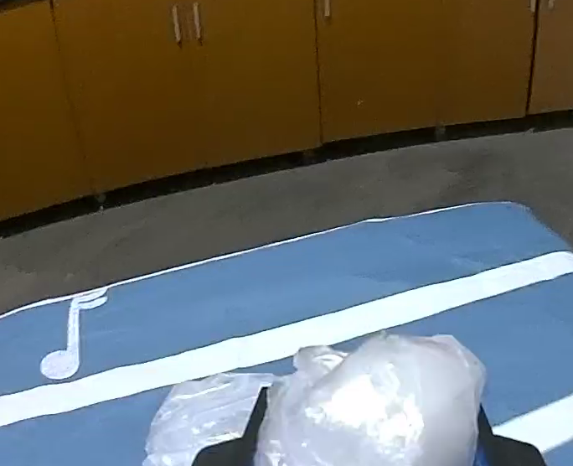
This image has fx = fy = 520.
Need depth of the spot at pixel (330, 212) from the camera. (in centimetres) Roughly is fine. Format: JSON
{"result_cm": 147}

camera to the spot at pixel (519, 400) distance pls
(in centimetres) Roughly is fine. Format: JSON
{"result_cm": 28}

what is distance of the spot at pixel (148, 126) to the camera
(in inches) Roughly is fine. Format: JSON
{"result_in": 60}

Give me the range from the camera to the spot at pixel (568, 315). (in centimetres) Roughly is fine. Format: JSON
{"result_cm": 33}

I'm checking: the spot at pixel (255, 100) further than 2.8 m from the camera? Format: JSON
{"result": false}

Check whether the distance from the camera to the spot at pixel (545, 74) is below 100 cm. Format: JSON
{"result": false}

